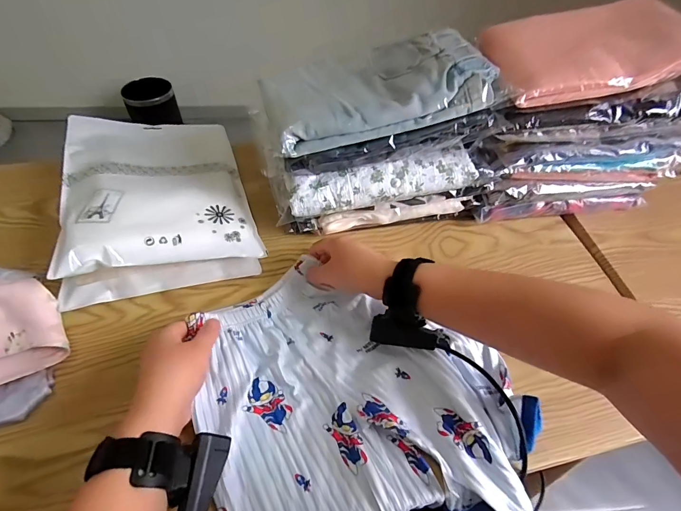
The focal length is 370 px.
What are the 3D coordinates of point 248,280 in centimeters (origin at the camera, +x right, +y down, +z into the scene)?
(-12.0, 3.3, 48.1)

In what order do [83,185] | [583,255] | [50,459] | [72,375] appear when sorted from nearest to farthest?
[50,459], [72,375], [83,185], [583,255]

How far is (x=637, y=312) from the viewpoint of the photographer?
262mm

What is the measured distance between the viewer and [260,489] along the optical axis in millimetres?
338

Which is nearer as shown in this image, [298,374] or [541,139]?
[298,374]

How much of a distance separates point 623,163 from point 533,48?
0.202 meters

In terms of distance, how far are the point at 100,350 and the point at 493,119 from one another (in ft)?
1.727

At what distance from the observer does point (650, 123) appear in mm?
500

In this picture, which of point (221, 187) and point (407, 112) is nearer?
point (407, 112)

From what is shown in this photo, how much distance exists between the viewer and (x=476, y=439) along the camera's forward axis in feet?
1.193

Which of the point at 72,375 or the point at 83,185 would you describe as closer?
the point at 72,375

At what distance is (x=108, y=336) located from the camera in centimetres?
42.4

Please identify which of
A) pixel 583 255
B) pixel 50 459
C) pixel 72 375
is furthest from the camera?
pixel 583 255

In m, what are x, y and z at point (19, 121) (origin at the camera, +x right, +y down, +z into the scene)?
(-1.739, -0.724, 2.011)

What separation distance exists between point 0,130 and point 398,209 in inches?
93.42

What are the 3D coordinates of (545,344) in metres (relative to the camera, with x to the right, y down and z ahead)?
(0.172, 0.075, 0.316)

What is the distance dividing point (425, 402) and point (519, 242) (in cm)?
29.7

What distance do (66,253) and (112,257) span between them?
46 mm

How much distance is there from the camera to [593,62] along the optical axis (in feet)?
1.450

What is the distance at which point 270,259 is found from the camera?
50.6 cm

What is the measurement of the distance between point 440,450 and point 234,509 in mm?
200

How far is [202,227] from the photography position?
0.456 metres

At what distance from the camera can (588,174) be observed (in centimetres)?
53.4
